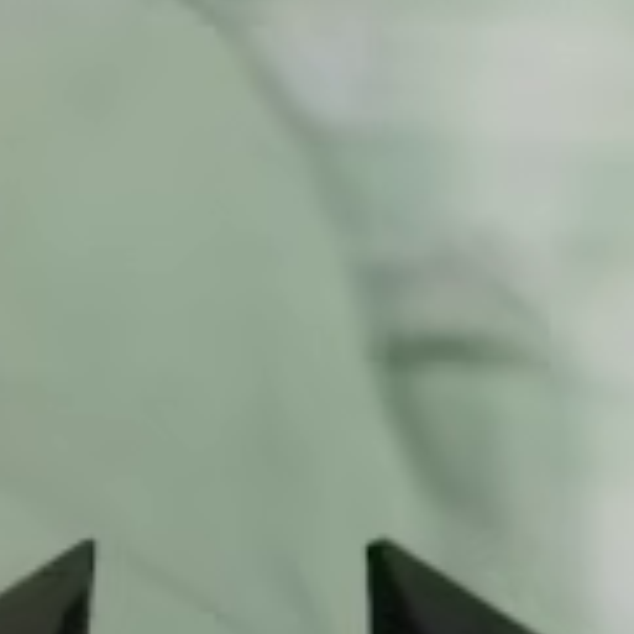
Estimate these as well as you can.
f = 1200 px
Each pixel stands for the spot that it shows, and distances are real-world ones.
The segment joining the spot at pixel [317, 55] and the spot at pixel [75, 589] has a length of 0.297 m.
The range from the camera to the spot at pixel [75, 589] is 0.171 m.
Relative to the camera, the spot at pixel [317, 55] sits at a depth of 0.434 m.
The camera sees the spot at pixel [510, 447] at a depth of 0.418 m.
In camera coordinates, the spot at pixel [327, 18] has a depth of 0.433 m.
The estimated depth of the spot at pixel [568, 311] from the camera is 0.414 m.
